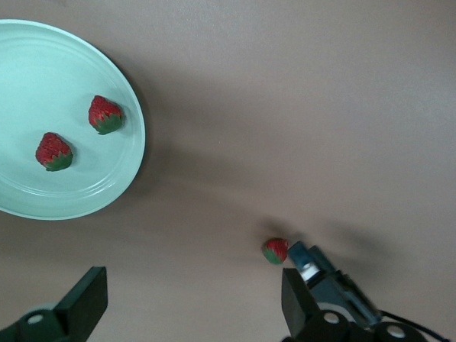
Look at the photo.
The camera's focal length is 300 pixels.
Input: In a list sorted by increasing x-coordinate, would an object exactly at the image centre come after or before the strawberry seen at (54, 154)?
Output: After.
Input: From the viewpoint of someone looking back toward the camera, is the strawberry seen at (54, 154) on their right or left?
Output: Right.
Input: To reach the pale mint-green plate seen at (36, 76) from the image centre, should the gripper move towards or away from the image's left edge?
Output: Towards.
